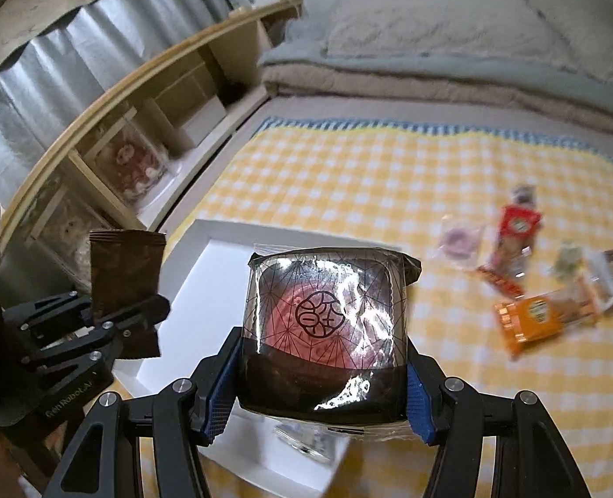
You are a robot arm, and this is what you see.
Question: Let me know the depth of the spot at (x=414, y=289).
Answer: 28.3cm

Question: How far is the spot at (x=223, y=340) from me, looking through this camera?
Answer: 31.4cm

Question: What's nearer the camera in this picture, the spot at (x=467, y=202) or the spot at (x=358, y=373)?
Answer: the spot at (x=358, y=373)

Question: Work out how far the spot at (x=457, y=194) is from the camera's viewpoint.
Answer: 33.3cm

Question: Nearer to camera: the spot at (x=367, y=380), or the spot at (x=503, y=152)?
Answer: the spot at (x=367, y=380)

